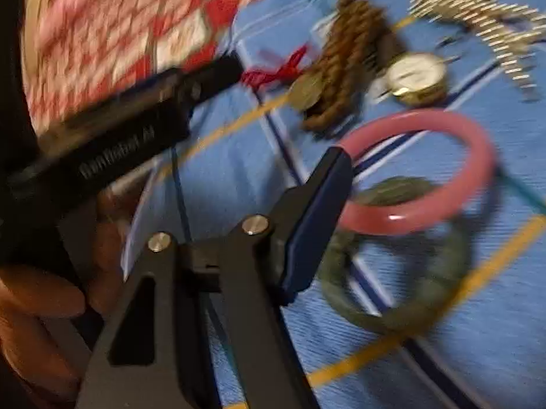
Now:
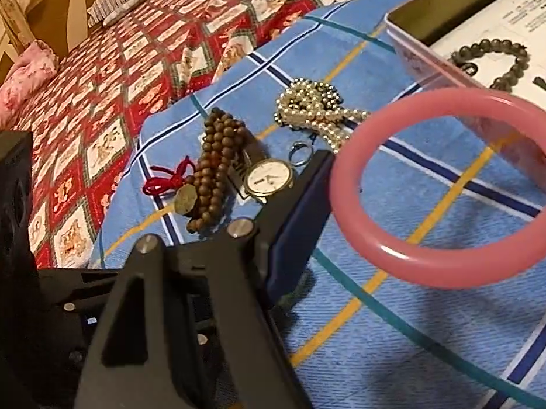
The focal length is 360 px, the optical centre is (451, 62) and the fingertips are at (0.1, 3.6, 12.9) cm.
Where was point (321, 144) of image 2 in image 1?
[473, 41]
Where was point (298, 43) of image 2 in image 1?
out of view
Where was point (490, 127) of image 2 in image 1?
out of view
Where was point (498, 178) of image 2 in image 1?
out of view
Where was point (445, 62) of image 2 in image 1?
out of view
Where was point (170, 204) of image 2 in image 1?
[280, 97]
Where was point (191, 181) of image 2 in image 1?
[313, 72]
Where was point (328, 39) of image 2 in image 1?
out of view
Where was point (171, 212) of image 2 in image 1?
[278, 109]
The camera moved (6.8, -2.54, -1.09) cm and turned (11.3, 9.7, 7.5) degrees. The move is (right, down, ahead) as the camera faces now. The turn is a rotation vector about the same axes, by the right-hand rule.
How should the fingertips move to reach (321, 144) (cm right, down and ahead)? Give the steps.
In image 1: (473, 41)
Lens distortion: too large to triangulate
Estimated depth ≈ 23.1 cm
Right of the camera ≈ -8.9 cm
Down from the camera ≈ 5.6 cm
Offset = (right, down, depth) - fingertips = (-8.9, 5.6, 23.1) - (0.1, 3.6, 12.9) = (-9.0, 2.0, 10.2) cm
Would the fingertips close on that exact spot? no
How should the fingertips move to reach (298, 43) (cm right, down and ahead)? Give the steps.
In image 1: out of view, so can't triangulate
Estimated depth ≈ 33.3 cm
Right of the camera ≈ -15.1 cm
Down from the camera ≈ -1.8 cm
Offset = (right, down, depth) - fingertips = (-15.1, -1.8, 33.3) - (0.1, 3.6, 12.9) = (-15.2, -5.4, 20.4) cm
Would the fingertips close on that exact spot? no
